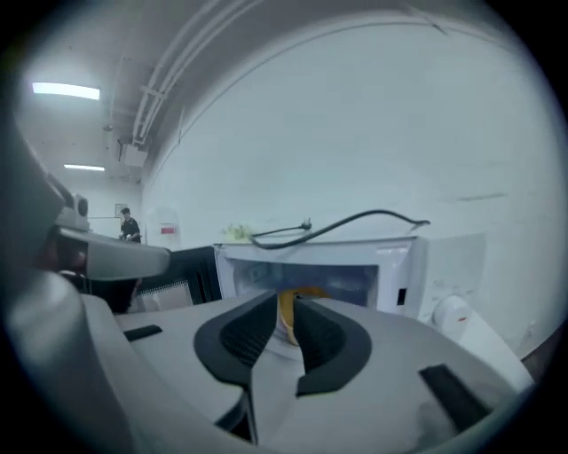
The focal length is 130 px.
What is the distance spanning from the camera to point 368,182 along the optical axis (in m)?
0.394

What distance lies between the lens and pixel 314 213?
0.488 meters

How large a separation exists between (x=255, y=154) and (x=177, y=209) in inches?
42.79

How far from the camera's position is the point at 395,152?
13.48 inches

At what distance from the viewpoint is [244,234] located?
1.906 ft

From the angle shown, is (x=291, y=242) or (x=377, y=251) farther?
(x=291, y=242)

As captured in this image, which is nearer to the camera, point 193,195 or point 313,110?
point 313,110

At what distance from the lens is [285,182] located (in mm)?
551

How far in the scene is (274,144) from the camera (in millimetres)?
577

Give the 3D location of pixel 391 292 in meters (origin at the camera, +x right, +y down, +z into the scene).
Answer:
(0.133, 0.084, 0.131)

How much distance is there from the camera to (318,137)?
0.475 m

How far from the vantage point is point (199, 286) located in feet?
0.806

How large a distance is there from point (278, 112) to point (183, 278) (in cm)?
78.8

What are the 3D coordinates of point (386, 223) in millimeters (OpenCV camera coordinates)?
(323, -7, 366)

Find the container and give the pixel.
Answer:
(287, 316)

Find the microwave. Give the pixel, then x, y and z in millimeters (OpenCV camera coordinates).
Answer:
(394, 267), at (131, 51, 130)

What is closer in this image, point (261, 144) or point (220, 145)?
point (261, 144)

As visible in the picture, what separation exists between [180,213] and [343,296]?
57.05 inches

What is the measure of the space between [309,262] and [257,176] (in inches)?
21.75
